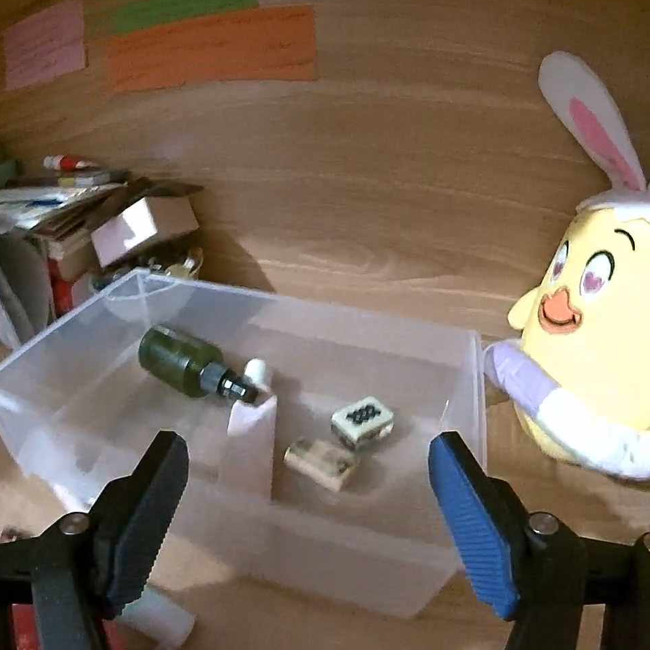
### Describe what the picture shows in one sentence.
A gripper faces a clear plastic bin holding a green bottle and a few small items, with a yellow plush toy on the right and a pile of clutter on the left.

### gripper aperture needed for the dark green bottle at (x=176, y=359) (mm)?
About 40 mm

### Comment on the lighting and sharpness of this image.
The lighting is dim and uneven, and the image is slightly soft and grainy.

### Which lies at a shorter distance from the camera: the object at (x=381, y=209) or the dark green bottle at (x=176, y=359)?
The dark green bottle

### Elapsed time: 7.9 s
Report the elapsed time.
7.9 s

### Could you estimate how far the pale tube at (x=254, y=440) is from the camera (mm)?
About 255 mm

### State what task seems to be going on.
Picking or placing items in a bin

